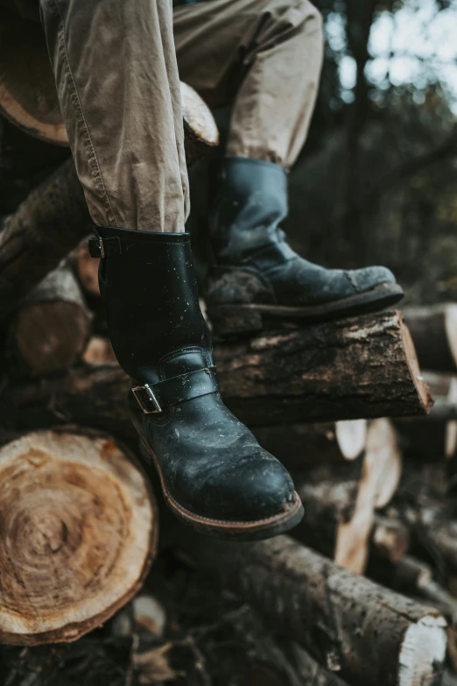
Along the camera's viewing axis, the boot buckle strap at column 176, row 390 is 88 centimeters out.
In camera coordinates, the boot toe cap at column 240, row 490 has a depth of 78 centimeters.
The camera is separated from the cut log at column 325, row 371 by 101 centimeters.
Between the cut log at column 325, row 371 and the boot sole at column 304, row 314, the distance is 9 centimeters.
